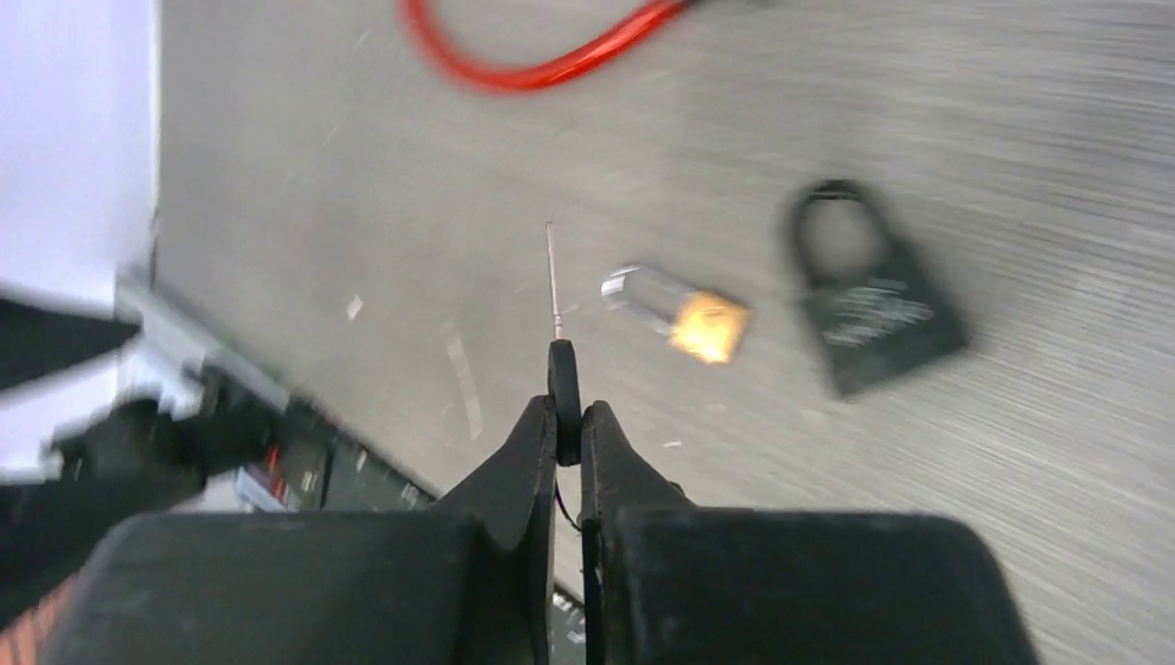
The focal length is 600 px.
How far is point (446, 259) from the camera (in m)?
0.394
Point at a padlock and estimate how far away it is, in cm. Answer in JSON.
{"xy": [879, 311], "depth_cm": 23.5}
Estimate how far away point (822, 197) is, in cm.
26.3
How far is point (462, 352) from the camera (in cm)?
40.0
